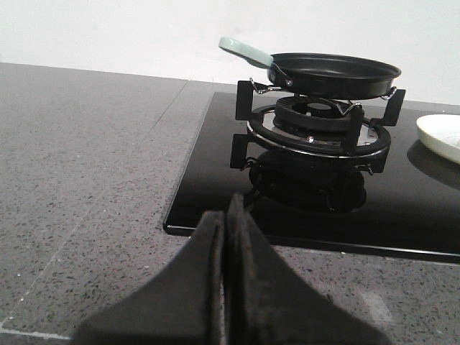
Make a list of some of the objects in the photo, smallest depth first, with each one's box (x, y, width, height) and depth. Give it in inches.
- black frying pan: [219, 37, 182, 63]; 14.7 in
- white plate: [417, 114, 43, 50]; 18.1 in

